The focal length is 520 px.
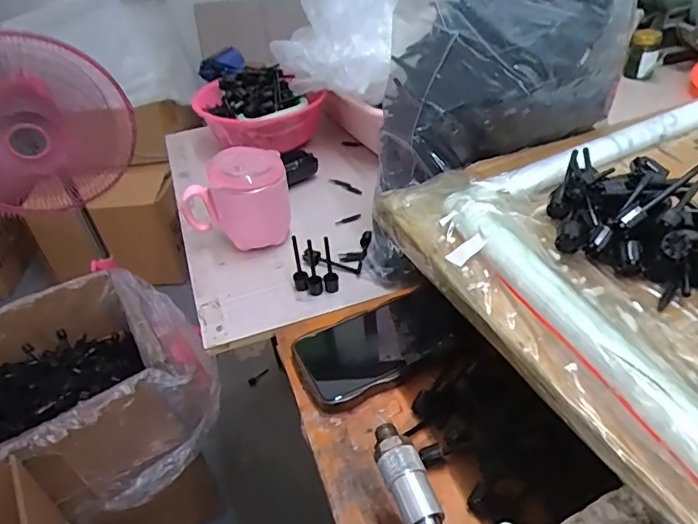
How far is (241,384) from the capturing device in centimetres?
133.5

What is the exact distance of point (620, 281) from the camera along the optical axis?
0.968ft

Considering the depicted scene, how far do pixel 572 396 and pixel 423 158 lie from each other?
0.847ft

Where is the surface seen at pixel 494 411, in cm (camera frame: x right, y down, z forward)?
(10.4, 10.7, 37.4)

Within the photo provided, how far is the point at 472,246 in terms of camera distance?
0.321 meters

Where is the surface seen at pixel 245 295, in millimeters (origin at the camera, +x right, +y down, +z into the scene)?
(-105, 34, 527)

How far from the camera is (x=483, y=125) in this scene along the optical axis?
1.383 ft

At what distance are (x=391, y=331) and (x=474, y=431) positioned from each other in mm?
281

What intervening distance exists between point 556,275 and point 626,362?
67 millimetres

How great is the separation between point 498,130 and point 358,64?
0.280 m

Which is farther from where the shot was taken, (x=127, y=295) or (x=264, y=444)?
(x=264, y=444)

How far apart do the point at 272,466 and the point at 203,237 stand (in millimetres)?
793

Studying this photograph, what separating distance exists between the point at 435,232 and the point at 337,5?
403 mm

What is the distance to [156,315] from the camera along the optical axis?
1061mm

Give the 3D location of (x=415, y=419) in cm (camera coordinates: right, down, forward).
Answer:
(5.1, 11.9, 39.5)

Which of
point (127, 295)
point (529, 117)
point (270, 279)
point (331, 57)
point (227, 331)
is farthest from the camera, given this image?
point (127, 295)

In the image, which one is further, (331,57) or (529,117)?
(331,57)

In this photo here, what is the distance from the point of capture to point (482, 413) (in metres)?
0.377

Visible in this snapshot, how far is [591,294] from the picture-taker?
282 mm

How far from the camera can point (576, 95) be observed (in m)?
0.403

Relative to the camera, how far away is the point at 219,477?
3.909 feet

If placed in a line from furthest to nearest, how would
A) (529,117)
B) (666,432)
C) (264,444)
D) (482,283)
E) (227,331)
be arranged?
(264,444)
(227,331)
(529,117)
(482,283)
(666,432)

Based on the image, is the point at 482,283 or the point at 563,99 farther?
the point at 563,99
